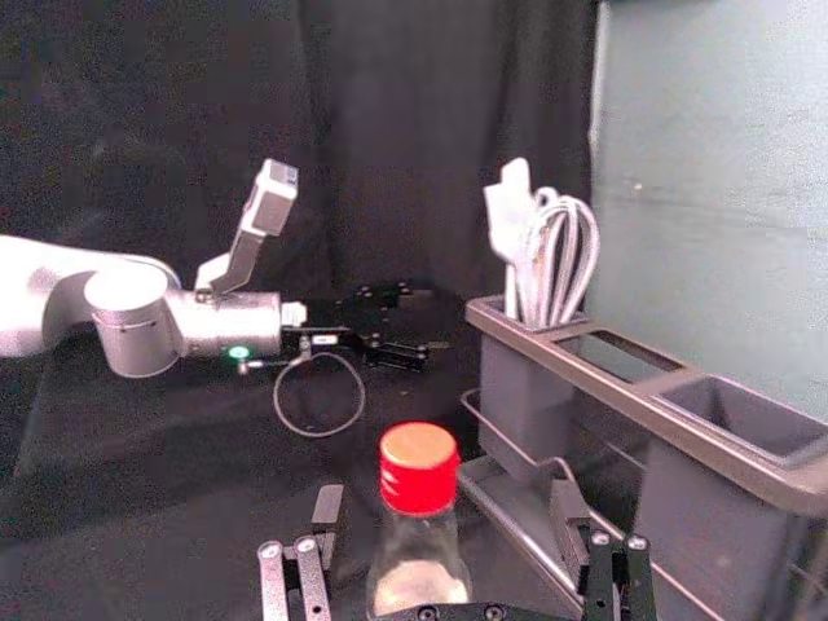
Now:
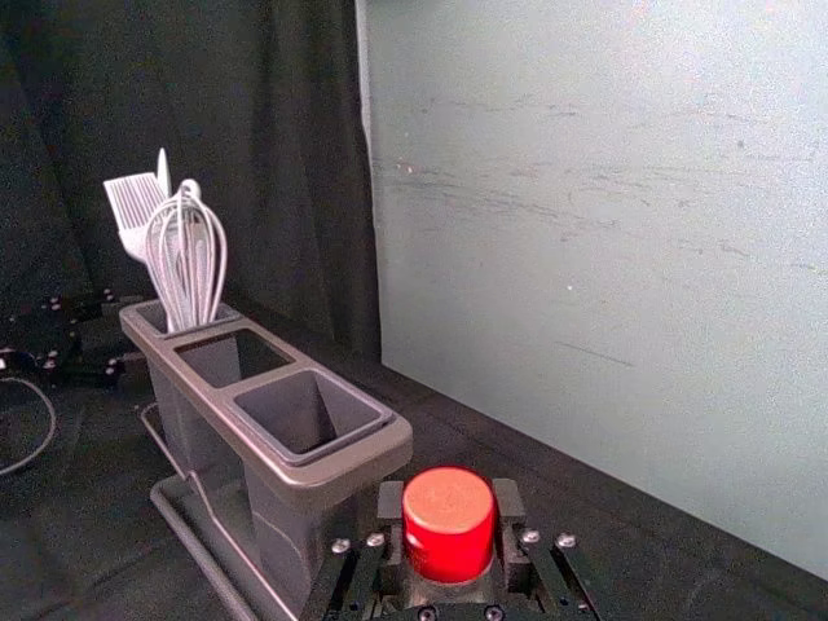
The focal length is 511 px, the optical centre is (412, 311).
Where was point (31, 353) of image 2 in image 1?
[359, 333]
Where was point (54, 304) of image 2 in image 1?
[367, 292]
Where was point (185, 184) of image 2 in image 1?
[542, 192]
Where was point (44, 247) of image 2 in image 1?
[304, 242]
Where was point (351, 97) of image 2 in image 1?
[583, 112]
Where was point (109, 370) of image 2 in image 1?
[420, 355]
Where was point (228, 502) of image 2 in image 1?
[527, 492]
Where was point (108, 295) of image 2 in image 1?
[402, 288]
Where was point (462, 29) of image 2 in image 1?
[728, 40]
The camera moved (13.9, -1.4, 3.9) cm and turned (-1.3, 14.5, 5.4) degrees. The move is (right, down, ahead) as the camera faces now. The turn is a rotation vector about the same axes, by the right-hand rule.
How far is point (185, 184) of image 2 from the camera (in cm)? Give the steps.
In image 1: (542, 192)
Lens distortion: small
Corrected for the turn = (542, 192) rotated by (1.3, -14.5, -5.4) degrees = (399, 178)
Disparity in x = 399 - 185 = 214 px
Pixels from centre = 399 - 412 = -13 px
Depth = (focal length * move right - pixels from centre * move ahead) / disparity = (511 * 13.9 - (-13) * 3.9) / 214 = (7102.9 - (-50.7)) / 214 = 7153.6 / 214 = 33.4 cm
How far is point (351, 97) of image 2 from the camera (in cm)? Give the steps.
In image 1: (583, 112)
Lens distortion: small
Corrected for the turn = (583, 112) rotated by (1.3, -14.5, -5.4) degrees = (430, 99)
Disparity in x = 430 - 351 = 79 px
Pixels from centre = 430 - 412 = 18 px
Depth = (focal length * move right - pixels from centre * move ahead) / disparity = (511 * 13.9 - 18 * 3.9) / 79 = (7102.9 - 70.2) / 79 = 7032.7 / 79 = 89.0 cm
